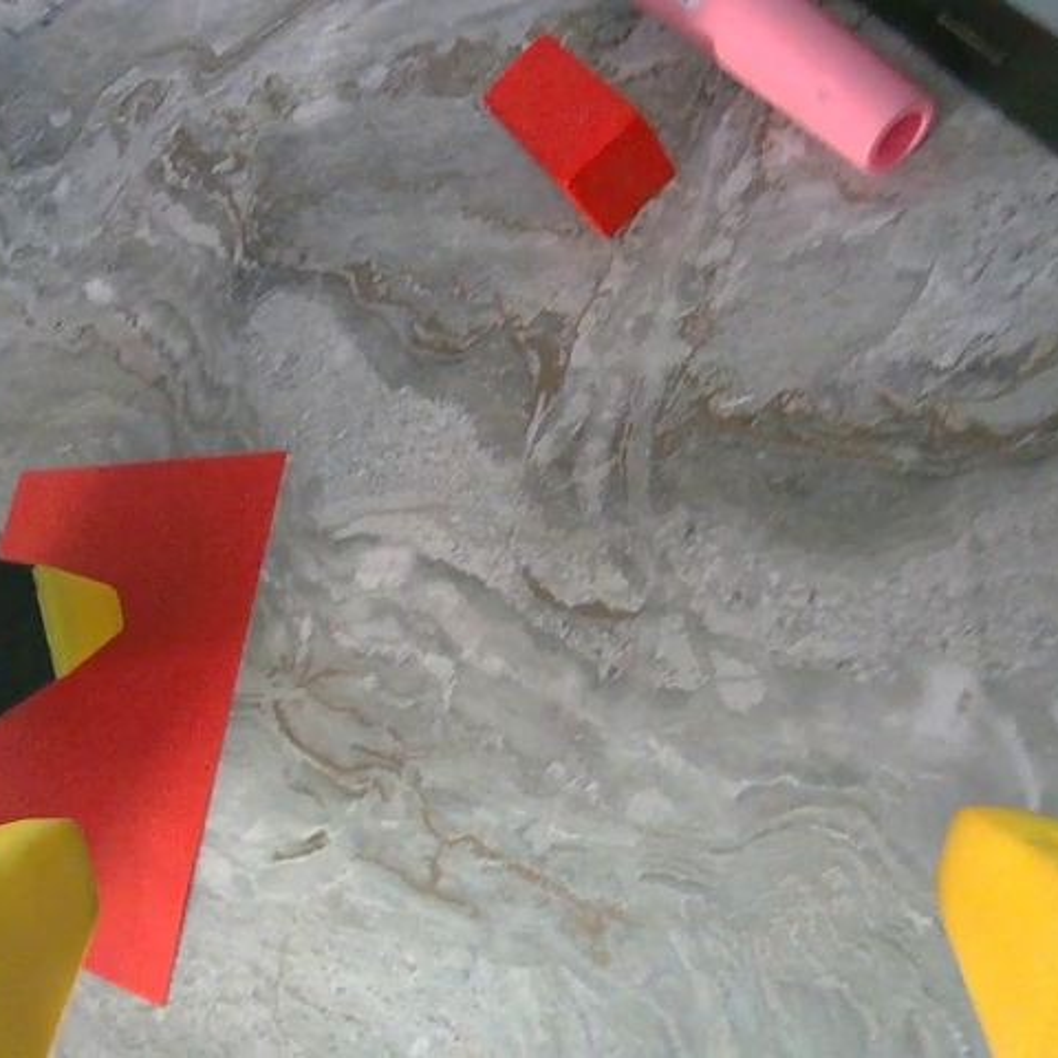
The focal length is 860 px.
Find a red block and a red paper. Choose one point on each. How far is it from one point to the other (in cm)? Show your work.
Red block: at (565, 115), depth ≈ 26.0 cm
Red paper: at (115, 748), depth ≈ 33.5 cm
Offset across the image ≈ 27.1 cm
Depth offset = 33.5 - 26.0 = 7.5 cm
Total distance = sqrt(offset across the image^2 + depth offset^2) = sqrt(27.1^2 + 7.5^2) = 28.1 cm
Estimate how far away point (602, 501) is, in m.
0.249
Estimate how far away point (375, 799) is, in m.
0.262
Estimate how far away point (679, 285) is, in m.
0.256
